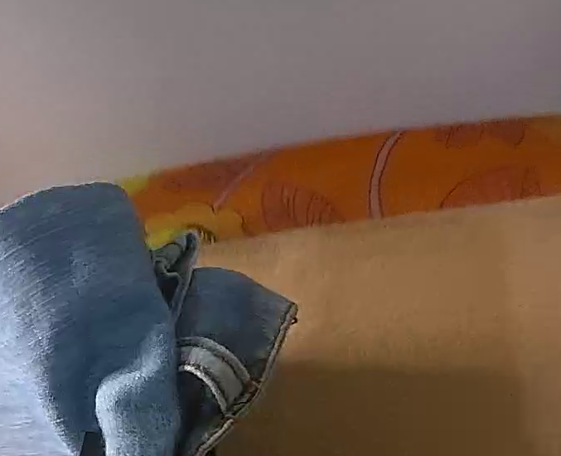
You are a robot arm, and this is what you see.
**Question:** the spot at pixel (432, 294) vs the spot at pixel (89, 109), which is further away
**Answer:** the spot at pixel (89, 109)

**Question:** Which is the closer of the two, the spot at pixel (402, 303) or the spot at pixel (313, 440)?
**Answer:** the spot at pixel (313, 440)

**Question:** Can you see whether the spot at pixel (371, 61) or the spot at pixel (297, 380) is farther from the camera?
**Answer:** the spot at pixel (371, 61)

